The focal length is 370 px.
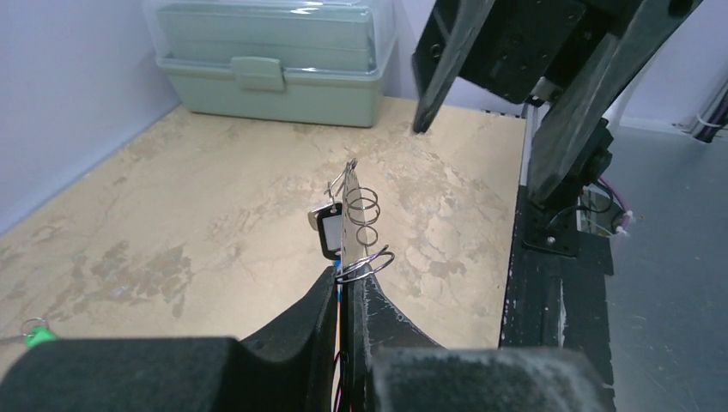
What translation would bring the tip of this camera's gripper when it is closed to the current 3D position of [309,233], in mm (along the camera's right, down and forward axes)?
(-78, 10, 379)

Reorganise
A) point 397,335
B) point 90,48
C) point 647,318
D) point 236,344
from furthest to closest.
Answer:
point 90,48 → point 647,318 → point 397,335 → point 236,344

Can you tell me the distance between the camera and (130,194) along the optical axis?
595 mm

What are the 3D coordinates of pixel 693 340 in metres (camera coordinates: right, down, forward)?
(0.351, 0.142, 0.396)

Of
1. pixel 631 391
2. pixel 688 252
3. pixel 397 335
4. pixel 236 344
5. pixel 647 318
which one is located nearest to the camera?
pixel 236 344

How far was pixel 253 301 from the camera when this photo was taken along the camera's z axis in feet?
1.482

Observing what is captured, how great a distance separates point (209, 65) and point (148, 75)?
0.181 m

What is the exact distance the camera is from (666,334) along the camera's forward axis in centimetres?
40.2

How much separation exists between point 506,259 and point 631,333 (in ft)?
0.506

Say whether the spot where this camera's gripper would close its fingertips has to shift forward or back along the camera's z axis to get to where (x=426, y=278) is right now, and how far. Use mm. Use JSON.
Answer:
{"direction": "forward", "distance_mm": 323}

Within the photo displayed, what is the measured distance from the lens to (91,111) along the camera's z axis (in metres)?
0.649

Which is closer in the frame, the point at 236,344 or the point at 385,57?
the point at 236,344

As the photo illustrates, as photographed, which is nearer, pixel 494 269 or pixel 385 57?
pixel 494 269

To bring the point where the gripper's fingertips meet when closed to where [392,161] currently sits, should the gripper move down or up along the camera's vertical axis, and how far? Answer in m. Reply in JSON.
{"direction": "up", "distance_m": 0.106}

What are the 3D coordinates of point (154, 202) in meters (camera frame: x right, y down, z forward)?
(-0.342, -0.011, 0.580)

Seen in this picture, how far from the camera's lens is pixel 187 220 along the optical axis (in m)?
0.550

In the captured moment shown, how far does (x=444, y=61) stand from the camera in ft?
0.411

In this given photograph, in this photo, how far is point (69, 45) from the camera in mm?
593

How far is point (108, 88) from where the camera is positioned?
669 millimetres

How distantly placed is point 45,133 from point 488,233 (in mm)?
715

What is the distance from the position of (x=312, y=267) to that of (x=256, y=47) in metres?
0.396

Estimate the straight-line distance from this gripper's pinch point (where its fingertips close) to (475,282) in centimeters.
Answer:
35.2

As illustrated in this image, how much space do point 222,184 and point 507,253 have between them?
0.452m

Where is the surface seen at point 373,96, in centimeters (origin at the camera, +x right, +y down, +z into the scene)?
(0.7, -19.8, 64.9)

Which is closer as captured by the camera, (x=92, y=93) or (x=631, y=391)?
(x=631, y=391)

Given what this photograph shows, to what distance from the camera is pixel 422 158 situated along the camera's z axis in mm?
642

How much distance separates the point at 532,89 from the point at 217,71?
0.621 metres
